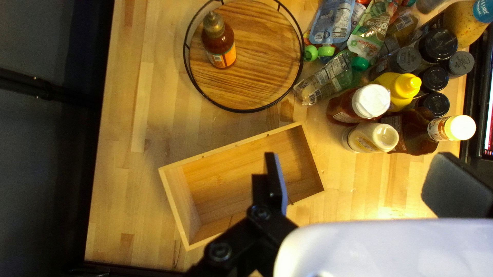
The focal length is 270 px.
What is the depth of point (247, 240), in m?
0.100
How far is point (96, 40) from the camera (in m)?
0.786
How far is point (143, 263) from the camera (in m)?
0.573
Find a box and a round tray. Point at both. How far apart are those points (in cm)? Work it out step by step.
Box: at (208, 179), depth: about 56.2 cm
Round tray: at (245, 88), depth: about 55.1 cm
Gap in the image plane: about 20.4 cm
Depth gap = 56.2 - 55.1 = 1.1 cm
Distance = sqrt(gap in the image plane^2 + depth gap^2) = sqrt(20.4^2 + 1.1^2) = 20.4 cm
